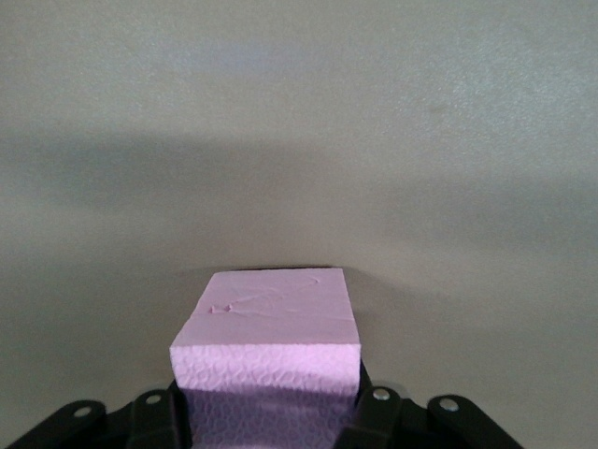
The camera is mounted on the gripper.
Question: Check whether the distance from the camera to the pink block at pixel (268,322) exceeds 0.077 m. (yes/no)
Answer: yes

Question: Is the spot at (380,14) less than 0.27 m from the camera? (yes/no)
Answer: yes

Question: Need depth of the spot at (338,412) from the camera. Answer in a sentence.
Answer: From the viewpoint of this photo, the spot at (338,412) is 0.115 m away.

Question: If I drew a straight line from the spot at (34,139) to the spot at (249,201), how long would it be? Answer in a sentence.
Answer: The estimated distance from the spot at (249,201) to the spot at (34,139) is 0.108 m.

Question: Need depth of the spot at (187,139) from the camera. Answer in a sentence.
Answer: The estimated depth of the spot at (187,139) from the camera is 0.169 m.

Question: Estimate how far from the lens the spot at (295,211) is. Answer in a sentence.
Answer: Measured from the camera, the spot at (295,211) is 0.174 m away.

Question: Estimate how far from the lens the spot at (249,201) is. Answer in a sentence.
Answer: In this image, the depth of the spot at (249,201) is roughly 0.174 m.

Question: how far between the spot at (380,14) and the pink block at pixel (268,322)
Answer in a sentence.
Answer: The distance of the spot at (380,14) from the pink block at pixel (268,322) is about 0.132 m.

